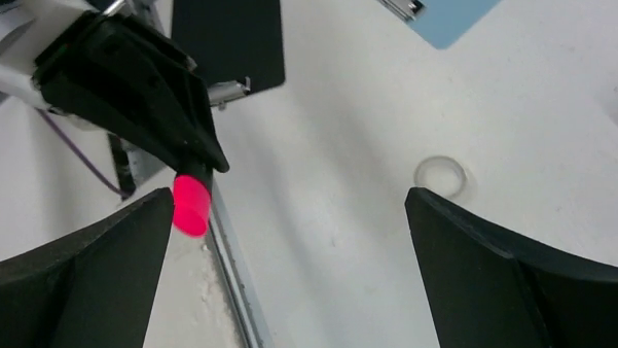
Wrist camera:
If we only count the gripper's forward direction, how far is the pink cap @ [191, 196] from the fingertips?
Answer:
About 4.4 centimeters
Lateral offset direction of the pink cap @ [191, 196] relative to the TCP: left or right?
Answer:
Left
